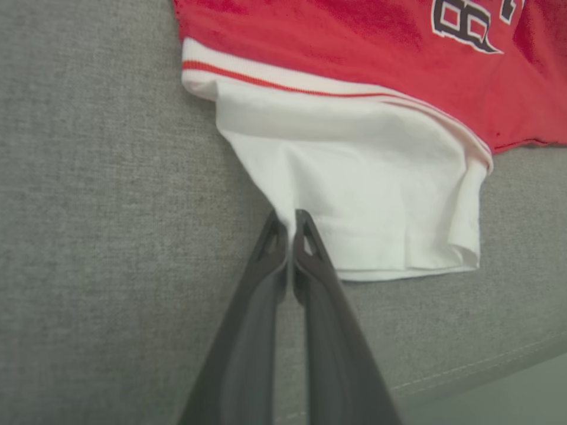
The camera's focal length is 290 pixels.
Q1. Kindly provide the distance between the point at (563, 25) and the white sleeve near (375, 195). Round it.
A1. About 28 centimeters

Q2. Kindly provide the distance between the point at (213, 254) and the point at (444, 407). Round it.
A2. About 13 centimeters

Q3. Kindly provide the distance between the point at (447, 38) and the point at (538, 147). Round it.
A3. About 11 centimeters

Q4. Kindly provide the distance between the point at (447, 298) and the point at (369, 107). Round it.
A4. About 10 centimeters

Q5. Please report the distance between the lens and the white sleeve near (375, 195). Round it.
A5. About 13 centimeters

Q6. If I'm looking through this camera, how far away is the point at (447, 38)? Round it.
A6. About 17 centimeters

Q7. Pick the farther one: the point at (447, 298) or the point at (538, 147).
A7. The point at (538, 147)

